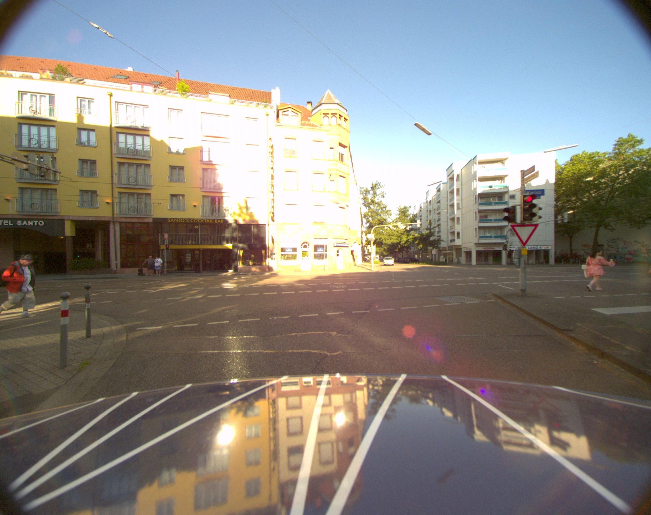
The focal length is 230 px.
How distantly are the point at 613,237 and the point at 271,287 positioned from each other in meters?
61.8

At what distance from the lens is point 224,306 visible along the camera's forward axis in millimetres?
7519

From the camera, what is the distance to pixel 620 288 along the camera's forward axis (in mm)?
10645

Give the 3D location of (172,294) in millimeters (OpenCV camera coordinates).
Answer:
(-6816, 1497, 10090)

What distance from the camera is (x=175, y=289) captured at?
38.3 ft

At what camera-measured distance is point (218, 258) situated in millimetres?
29471

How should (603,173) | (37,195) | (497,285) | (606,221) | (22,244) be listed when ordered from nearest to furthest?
(497,285), (37,195), (22,244), (603,173), (606,221)

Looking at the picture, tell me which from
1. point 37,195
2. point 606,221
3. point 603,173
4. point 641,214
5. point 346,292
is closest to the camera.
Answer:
point 346,292

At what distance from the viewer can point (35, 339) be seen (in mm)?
4708

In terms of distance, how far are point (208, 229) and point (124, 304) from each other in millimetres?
16164

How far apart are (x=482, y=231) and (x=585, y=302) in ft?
123

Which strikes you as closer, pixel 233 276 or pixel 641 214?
pixel 233 276

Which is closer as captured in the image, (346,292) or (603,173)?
(346,292)

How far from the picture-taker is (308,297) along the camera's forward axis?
897cm

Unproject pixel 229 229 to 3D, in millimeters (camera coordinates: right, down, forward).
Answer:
(-9898, -3154, 23390)

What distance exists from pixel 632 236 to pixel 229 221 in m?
63.6

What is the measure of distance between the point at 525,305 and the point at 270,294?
28.6 feet

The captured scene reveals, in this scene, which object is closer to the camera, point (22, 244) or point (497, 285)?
point (497, 285)

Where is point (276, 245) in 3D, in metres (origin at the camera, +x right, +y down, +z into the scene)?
(-5.31, -1.58, 24.02)

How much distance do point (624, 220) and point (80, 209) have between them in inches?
2990

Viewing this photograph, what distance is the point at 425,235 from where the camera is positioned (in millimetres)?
45842

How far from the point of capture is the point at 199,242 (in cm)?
2245

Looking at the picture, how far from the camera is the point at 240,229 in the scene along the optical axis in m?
23.6
